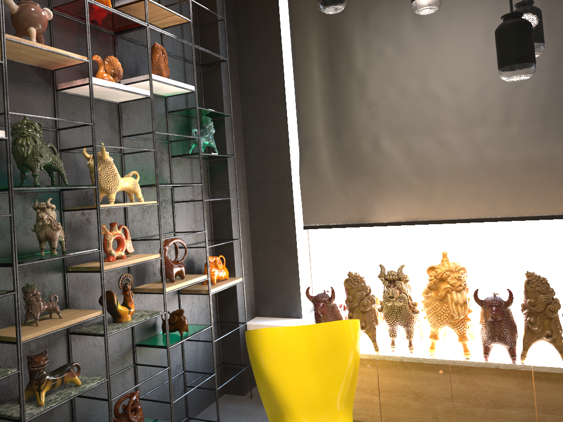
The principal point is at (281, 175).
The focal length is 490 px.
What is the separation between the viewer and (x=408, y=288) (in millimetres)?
3135

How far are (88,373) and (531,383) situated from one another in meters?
2.54

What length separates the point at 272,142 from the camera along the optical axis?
4.17 m

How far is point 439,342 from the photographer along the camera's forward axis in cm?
329

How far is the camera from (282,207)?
4.13m

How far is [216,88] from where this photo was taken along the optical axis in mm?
4056

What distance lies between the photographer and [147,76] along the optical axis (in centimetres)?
309

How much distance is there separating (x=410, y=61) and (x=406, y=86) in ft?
0.62

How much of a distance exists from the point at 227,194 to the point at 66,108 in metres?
1.56

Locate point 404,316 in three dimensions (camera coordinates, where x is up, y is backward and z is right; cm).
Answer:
(-90, -311, 79)

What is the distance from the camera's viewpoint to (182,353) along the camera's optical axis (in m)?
3.55

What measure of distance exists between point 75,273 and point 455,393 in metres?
2.37

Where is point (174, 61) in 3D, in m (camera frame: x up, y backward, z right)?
(0.88, -3.76, -0.83)

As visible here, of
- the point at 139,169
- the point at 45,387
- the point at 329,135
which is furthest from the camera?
the point at 329,135

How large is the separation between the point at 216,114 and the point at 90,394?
2.13 metres

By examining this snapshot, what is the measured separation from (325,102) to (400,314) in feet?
5.81

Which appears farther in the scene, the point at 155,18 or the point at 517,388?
the point at 155,18

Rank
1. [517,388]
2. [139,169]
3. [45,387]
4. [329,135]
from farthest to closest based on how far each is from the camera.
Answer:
[329,135] > [139,169] > [517,388] > [45,387]

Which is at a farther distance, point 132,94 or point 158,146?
point 158,146

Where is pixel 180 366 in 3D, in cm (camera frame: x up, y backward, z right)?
(-138, -351, -73)

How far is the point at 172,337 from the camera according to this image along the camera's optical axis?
10.5ft

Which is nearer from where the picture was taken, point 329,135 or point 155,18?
point 155,18

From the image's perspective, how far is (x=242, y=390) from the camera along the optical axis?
3.94m
